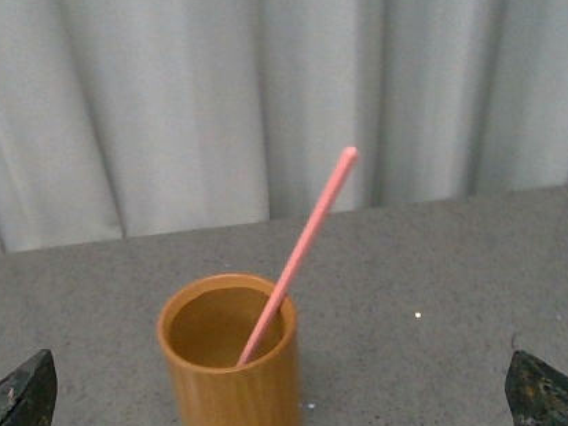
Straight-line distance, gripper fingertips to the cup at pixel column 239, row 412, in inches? The cup at pixel column 239, row 412 is 9in away.
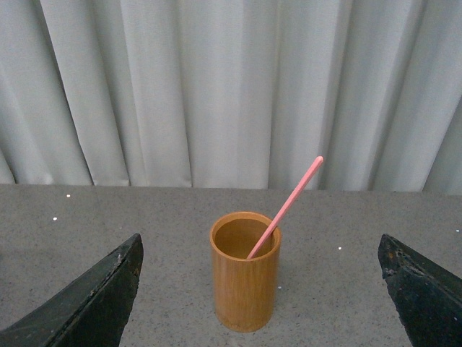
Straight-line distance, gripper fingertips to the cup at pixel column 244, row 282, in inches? The cup at pixel column 244, row 282 is 9in away.
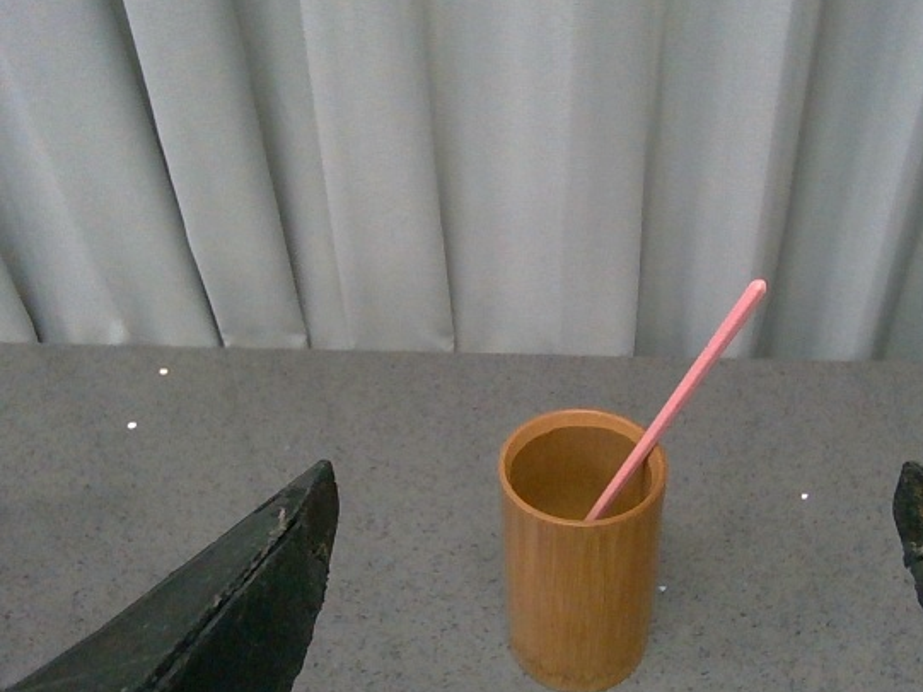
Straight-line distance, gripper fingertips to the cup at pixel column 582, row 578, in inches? The cup at pixel column 582, row 578 is 9in away.
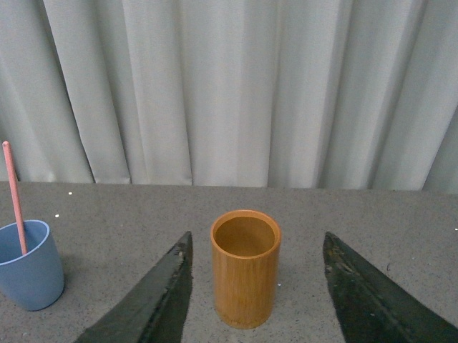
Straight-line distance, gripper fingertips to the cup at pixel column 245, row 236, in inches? The cup at pixel column 245, row 236 is 11in away.
